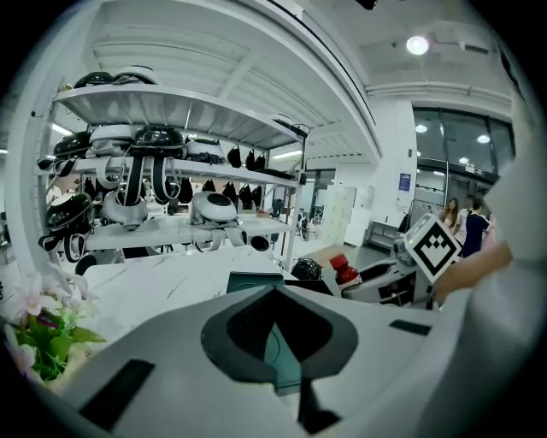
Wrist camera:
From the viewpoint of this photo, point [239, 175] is 82 cm away.
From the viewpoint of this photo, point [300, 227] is 436 cm away.
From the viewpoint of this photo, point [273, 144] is 131 cm away.
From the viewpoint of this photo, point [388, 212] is 284 cm away.
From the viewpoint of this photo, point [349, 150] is 315 cm away.
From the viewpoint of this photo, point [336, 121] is 204 cm away.
